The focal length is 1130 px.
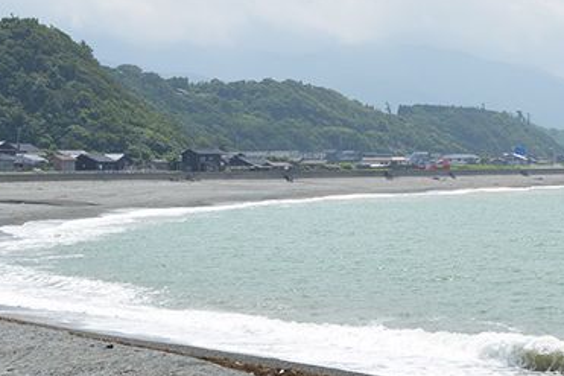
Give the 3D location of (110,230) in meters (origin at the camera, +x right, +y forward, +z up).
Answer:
(-9.91, 67.44, -2.54)

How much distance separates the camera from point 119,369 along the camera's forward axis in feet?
69.0

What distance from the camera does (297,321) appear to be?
1242 inches

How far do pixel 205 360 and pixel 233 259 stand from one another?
28.3 metres

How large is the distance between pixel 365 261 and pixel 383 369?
91.6 feet

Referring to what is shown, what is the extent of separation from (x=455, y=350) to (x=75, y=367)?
9526 millimetres

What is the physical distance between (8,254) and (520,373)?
30.8 m

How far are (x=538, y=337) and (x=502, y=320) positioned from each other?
4301 millimetres

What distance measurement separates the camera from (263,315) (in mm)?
32779

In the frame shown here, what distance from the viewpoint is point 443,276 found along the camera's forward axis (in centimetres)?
4513

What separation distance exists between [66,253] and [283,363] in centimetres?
2905

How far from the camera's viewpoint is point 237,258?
169 feet

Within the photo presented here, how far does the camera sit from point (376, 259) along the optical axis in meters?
52.6

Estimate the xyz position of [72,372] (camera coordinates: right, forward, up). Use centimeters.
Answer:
(-380, 2099, -336)

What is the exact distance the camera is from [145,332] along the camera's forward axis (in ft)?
93.1

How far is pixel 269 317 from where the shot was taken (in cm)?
3247

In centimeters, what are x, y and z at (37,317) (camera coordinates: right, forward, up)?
(-628, 2999, -337)

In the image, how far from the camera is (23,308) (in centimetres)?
3207
